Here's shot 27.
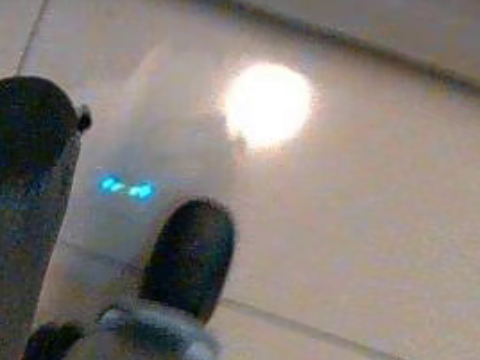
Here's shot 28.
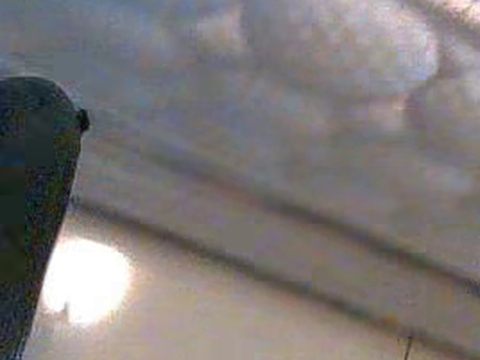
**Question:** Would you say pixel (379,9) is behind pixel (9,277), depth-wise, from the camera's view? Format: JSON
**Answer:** {"result": true}

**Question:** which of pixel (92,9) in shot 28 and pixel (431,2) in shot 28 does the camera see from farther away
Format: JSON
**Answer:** {"result": "pixel (92,9) in shot 28"}

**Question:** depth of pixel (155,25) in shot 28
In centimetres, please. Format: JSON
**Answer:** {"result_cm": 29}

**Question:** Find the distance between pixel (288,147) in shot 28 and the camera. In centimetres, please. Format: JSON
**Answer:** {"result_cm": 37}

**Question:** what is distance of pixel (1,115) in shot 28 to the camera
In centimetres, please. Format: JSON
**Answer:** {"result_cm": 9}

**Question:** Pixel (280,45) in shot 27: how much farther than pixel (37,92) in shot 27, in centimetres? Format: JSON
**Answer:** {"result_cm": 55}

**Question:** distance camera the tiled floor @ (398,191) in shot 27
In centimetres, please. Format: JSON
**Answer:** {"result_cm": 67}

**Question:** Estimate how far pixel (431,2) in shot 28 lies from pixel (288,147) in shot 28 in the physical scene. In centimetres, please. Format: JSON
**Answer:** {"result_cm": 15}

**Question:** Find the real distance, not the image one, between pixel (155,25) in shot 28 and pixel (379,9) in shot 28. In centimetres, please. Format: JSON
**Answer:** {"result_cm": 10}

